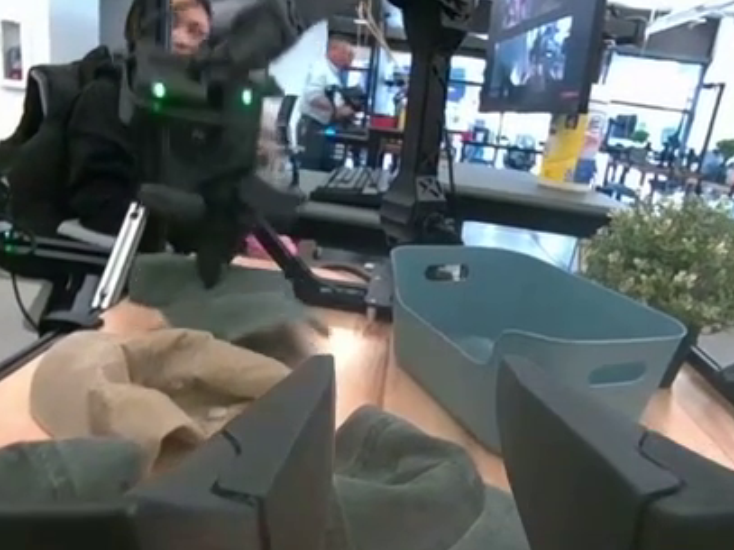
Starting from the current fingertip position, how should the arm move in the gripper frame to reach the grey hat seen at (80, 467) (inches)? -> Left 7.0 inches, then down 6.5 inches, then forward 7.2 inches.
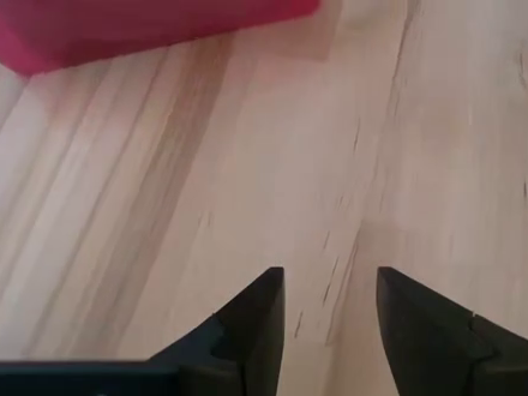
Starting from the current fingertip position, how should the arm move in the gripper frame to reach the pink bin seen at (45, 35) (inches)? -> Left 7.0 inches, then up 3.3 inches, then forward 7.2 inches.
